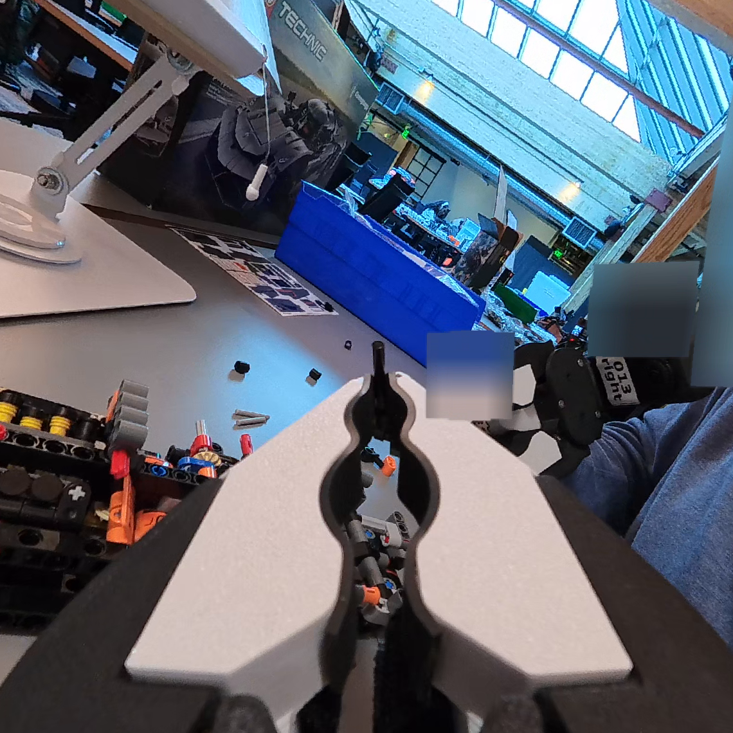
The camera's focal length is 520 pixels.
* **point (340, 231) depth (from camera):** 69 centimetres
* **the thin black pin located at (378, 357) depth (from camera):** 15 centimetres
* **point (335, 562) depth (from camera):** 7 centimetres
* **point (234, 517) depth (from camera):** 8 centimetres
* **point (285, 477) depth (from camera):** 9 centimetres
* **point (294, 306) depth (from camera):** 58 centimetres
